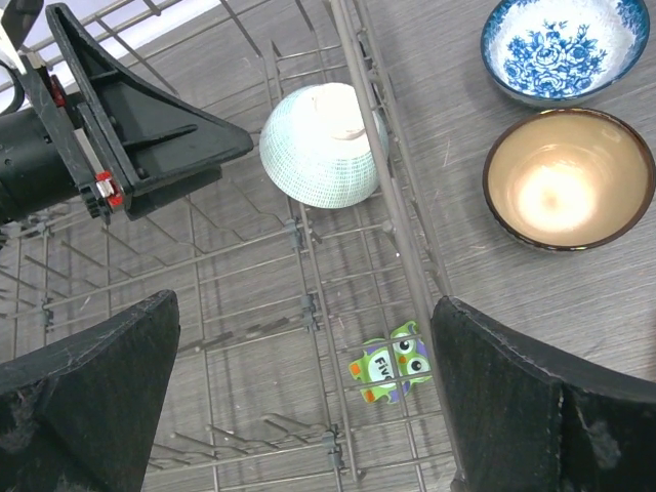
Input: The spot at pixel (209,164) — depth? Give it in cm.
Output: 25.8
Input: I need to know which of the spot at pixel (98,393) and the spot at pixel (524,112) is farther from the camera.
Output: spot at pixel (524,112)
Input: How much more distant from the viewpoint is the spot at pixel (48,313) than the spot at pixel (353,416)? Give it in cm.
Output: 13.7
